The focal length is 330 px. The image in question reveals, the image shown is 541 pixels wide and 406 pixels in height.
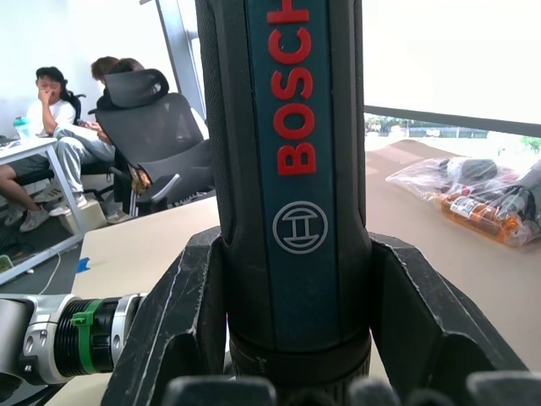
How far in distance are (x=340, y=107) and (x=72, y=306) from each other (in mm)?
281

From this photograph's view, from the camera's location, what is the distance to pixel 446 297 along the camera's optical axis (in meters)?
0.06

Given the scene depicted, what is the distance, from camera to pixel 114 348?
0.24 metres

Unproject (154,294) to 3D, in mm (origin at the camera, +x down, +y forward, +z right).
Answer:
(18, 64, -22)

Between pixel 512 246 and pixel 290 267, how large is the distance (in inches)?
18.52

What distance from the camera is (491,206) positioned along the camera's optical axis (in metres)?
0.45

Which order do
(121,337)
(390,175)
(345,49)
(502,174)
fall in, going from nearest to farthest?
(345,49), (121,337), (502,174), (390,175)

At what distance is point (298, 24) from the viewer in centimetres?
6.1

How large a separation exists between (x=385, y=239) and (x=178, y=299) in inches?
2.00

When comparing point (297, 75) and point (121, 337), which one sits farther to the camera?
point (121, 337)

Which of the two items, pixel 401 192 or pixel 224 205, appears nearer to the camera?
pixel 224 205

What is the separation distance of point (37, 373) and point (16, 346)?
0.03 meters

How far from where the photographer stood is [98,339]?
0.24 meters

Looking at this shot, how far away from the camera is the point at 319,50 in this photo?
6.2cm

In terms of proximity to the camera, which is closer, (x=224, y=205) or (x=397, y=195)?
(x=224, y=205)

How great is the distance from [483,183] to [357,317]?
52.1 cm

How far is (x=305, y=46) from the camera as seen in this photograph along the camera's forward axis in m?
0.06

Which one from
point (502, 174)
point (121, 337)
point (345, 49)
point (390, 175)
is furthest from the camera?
point (390, 175)

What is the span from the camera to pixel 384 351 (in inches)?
3.05

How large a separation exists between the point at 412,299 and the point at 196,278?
0.138ft

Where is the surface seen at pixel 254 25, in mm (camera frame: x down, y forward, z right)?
(-32, 61, -3)

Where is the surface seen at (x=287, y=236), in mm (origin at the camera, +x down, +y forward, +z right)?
(8, 70, 4)

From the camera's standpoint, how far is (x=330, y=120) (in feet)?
0.21
